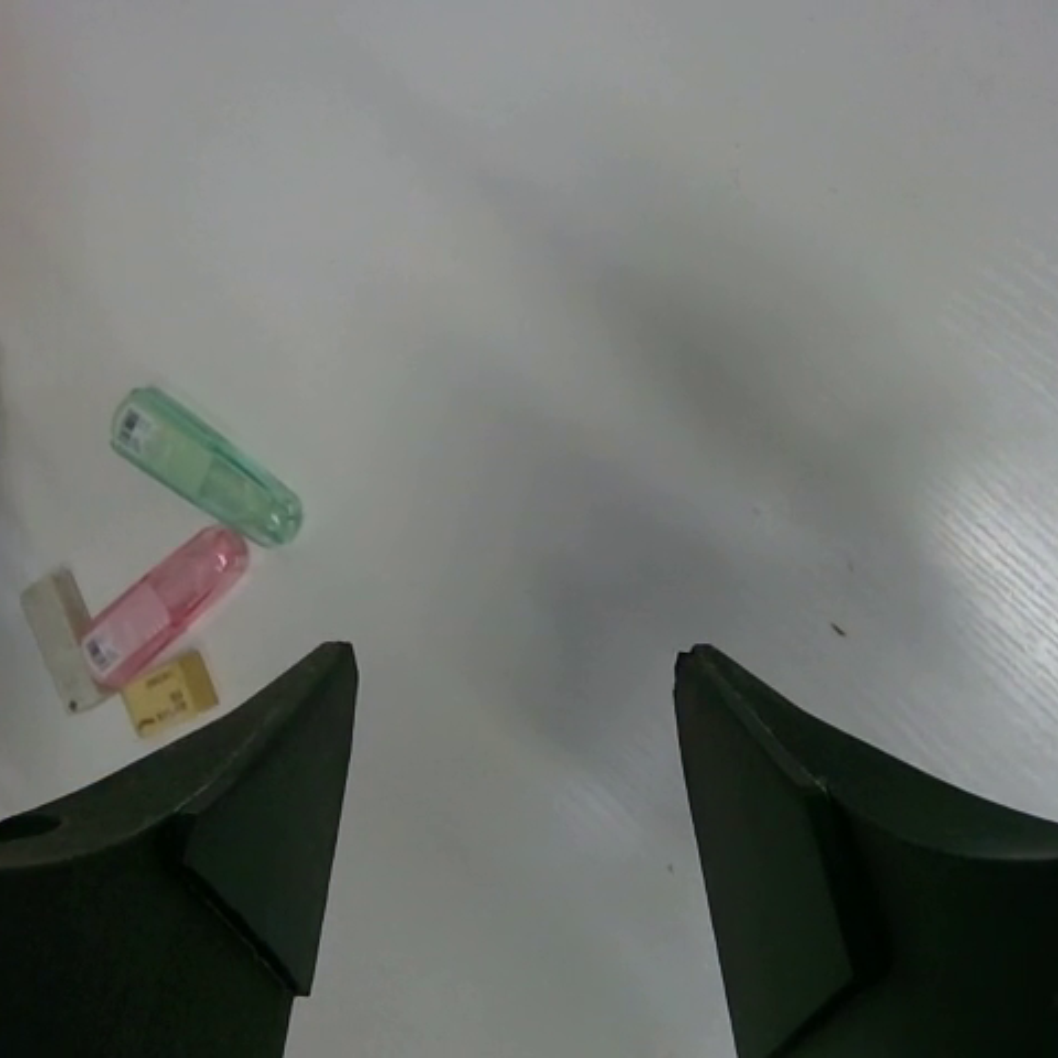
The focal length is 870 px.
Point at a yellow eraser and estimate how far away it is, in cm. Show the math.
Position in the image: (173, 693)
Edge pixels: (131, 715), (210, 675)
Size in pixels = √((210 - 131)² + (715 - 675)²) = 89 px
Actual size ≈ 3.5 cm
Distance = focal length · actual size / size in pixels = 870 · 3.5 / 89 = 34.2 cm
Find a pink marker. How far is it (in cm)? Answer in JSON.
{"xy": [168, 600], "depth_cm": 32.0}
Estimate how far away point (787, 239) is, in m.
0.244
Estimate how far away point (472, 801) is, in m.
0.290
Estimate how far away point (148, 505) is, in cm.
33.2
